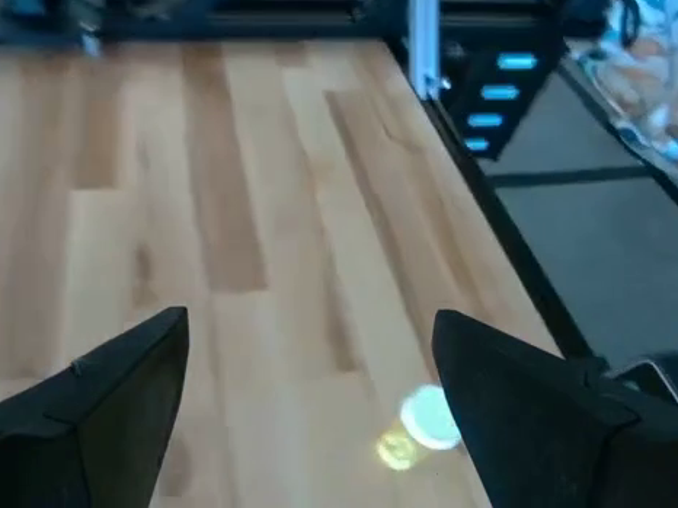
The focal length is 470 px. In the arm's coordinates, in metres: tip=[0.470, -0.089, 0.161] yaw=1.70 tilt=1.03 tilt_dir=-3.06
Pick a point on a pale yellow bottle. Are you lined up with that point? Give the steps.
Pale yellow bottle: at (422, 434)
Spot straight below the gripper: (272, 496)
Offset right in the picture ~ 0.063 m
Offset up in the picture ~ 0.014 m
Picture right, in the arm's axes = (cos(yaw), sin(yaw)) = (cos(1.70), sin(1.70)) = (-0.129, 0.992)
Picture up, in the arm's axes = (-sin(yaw), cos(yaw)) = (-0.992, -0.129)
Move = offset right * picture right + offset up * picture up = 0.063 * (-0.129, 0.992) + 0.014 * (-0.992, -0.129) = (-0.022, 0.061) m
Goal = tip + move = (0.470, -0.089) + (-0.022, 0.061) = (0.448, -0.028) m
Distance to move = sqrt((-0.022)**2 + 0.061**2) = 0.065 m
Lined up (within 0.02 m)? 0.065 >= 0.02, so no
